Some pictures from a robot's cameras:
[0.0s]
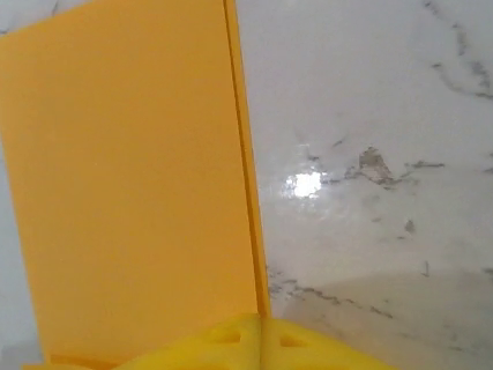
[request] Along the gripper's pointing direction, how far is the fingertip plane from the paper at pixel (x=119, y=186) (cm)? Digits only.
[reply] 3.9
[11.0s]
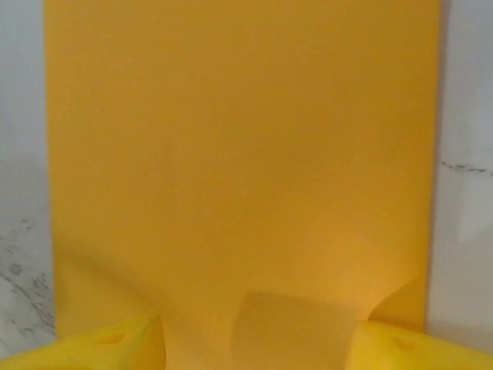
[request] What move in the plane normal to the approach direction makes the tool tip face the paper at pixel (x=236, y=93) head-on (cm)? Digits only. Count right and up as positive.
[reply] (-0.6, 4.5)
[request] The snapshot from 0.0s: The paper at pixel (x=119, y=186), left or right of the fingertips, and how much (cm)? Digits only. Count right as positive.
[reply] -3.9
